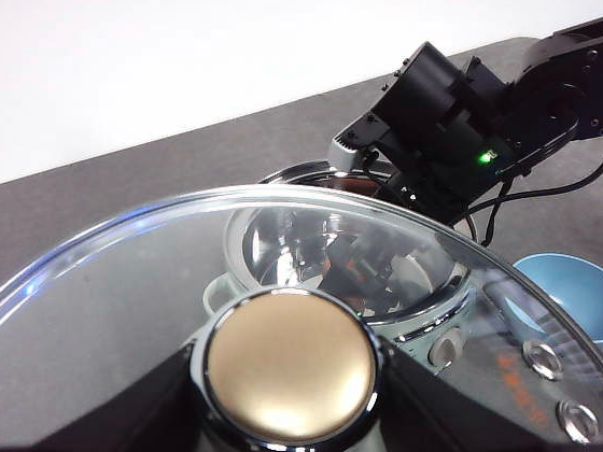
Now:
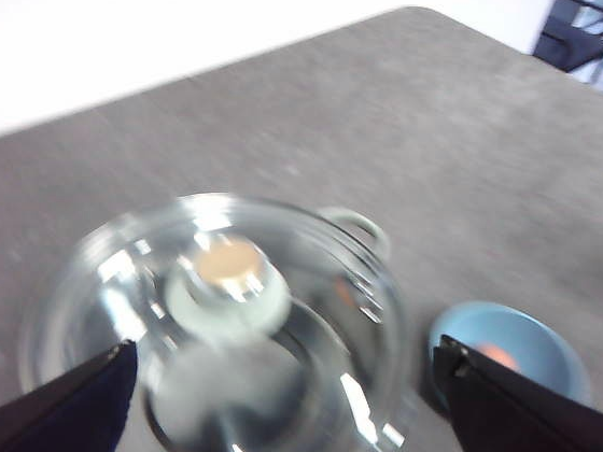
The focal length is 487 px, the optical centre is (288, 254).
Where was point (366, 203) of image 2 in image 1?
hidden
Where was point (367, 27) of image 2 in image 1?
[478, 54]
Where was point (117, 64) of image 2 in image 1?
[269, 83]
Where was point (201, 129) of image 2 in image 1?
[329, 131]
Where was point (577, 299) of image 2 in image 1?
out of view
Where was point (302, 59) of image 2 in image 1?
hidden
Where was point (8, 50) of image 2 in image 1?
[196, 70]
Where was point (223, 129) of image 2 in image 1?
hidden
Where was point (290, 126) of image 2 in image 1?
hidden
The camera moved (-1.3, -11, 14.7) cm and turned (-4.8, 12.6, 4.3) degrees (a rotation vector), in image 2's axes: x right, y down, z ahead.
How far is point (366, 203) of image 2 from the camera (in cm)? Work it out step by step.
Match in image 1: hidden, so can't triangulate
Estimated depth ≈ 59.2 cm
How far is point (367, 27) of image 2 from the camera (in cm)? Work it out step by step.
Match in image 1: (478, 54)
Lens distortion: small
With the camera's turn undone = (478, 54) rotated by (4.8, -12.6, -4.3) degrees = (351, 8)
Shift in y = 8 − 27 = -19 px
Pixels from centre = 8 − 254 = -246 px
Depth = (focal length × move down − pixels from centre × move ahead) / shift = (487 × (-11) − (-246) × 14.7) / (-19) = (-5357 − (-3616.2)) / (-19) = -1740.8 / (-19) = 91.6 cm
